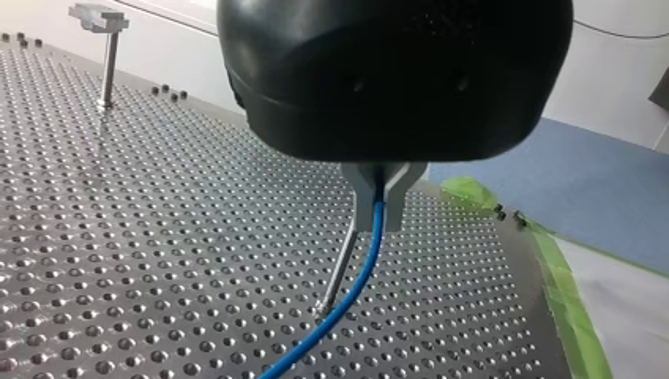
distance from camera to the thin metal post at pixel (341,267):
34.2 cm
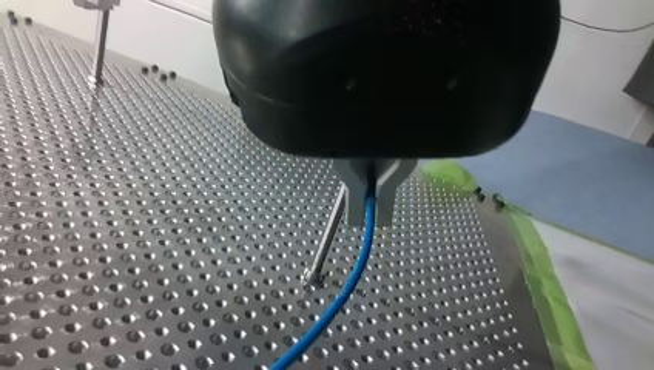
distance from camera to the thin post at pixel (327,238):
34.8 cm
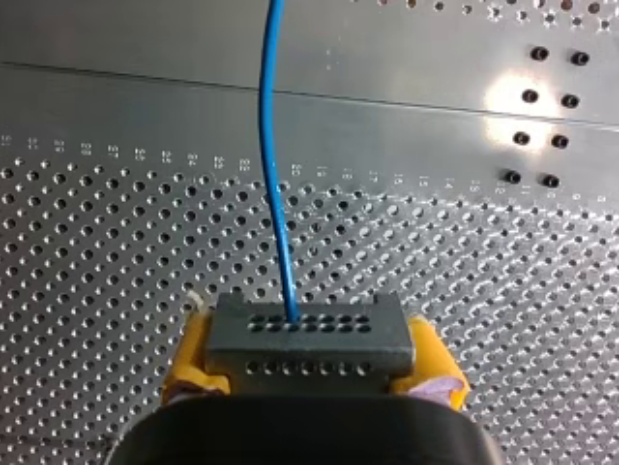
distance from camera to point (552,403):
51.4 cm
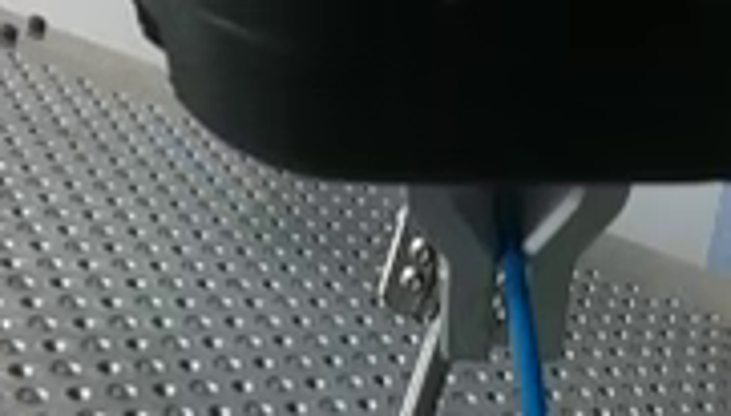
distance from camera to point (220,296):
46.9 cm
